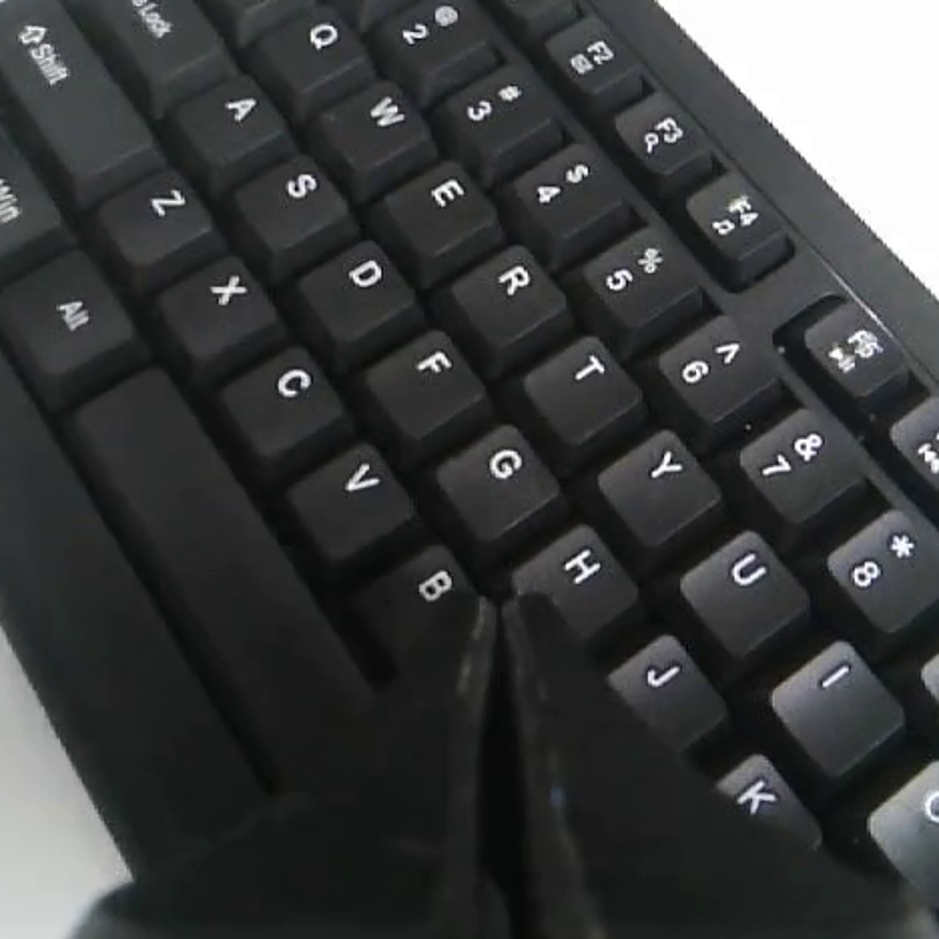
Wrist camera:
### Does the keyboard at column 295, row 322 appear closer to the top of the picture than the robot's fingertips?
yes

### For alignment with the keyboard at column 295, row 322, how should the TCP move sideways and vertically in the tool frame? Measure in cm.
3.0 centimetres left; 3.7 centimetres up

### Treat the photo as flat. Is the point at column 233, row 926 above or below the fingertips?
below

